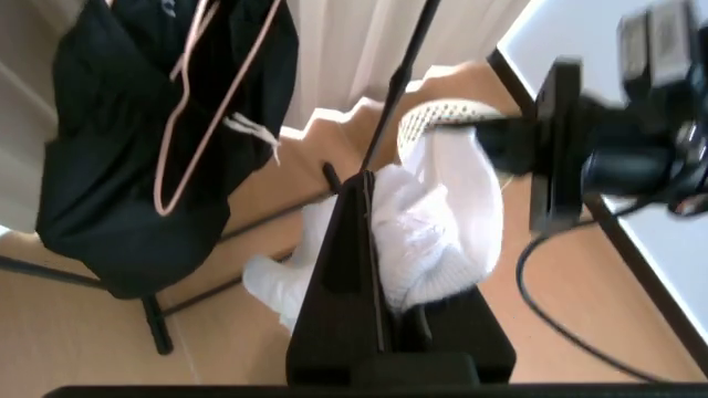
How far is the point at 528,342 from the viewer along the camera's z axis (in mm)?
1331

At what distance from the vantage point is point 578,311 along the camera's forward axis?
4.602 ft

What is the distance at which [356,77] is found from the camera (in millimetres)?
1391

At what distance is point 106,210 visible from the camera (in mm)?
358

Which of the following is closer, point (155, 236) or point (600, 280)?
point (155, 236)

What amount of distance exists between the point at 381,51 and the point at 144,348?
1295 millimetres

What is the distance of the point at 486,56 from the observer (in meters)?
1.725

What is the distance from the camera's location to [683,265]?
4.249 feet

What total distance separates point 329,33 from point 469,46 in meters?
0.734

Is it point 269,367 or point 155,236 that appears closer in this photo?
point 155,236

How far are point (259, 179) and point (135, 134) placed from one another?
1070 mm

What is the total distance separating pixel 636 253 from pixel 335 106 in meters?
1.346

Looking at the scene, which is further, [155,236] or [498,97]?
[498,97]

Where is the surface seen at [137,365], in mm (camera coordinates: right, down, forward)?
(-665, 519, 1139)

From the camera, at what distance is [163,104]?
1.182 ft

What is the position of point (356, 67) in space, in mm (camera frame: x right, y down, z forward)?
(29, -489, 1329)

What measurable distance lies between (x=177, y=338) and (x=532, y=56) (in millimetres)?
1769

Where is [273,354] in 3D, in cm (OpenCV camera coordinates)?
(-25.1, 51.5, 121.5)

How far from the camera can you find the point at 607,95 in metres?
1.326

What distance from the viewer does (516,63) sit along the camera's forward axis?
1639 millimetres

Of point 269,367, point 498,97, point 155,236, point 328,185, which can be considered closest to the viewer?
point 155,236

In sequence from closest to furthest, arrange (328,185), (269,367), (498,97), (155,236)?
(155,236) → (269,367) → (328,185) → (498,97)

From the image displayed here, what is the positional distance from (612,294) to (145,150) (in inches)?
67.97
